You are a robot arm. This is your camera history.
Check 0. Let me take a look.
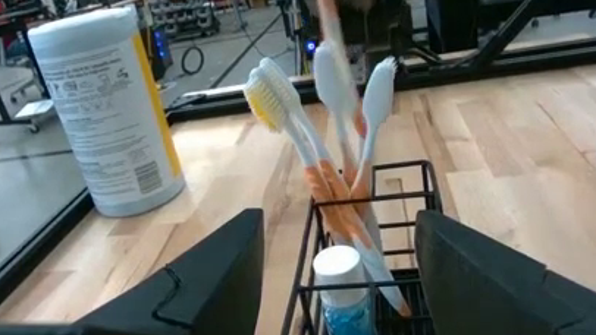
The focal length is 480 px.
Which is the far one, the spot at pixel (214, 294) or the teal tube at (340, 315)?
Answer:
The teal tube at (340, 315)
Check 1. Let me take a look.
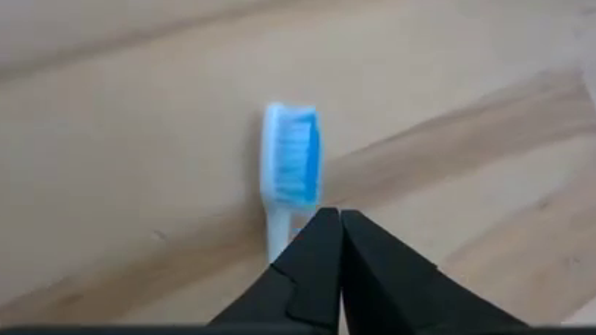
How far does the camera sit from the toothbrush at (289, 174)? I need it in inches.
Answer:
Around 5.3 inches
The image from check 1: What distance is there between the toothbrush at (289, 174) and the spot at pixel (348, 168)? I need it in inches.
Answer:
Around 0.9 inches
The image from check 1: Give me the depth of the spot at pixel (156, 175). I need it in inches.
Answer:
Around 5.2 inches
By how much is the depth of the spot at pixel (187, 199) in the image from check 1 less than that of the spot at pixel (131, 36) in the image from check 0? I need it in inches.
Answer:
13.6 inches
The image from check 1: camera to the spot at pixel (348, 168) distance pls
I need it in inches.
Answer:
Around 5.9 inches
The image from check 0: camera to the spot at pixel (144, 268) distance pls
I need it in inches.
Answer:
Around 17.2 inches
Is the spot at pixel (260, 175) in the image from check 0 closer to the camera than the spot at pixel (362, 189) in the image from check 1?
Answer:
No
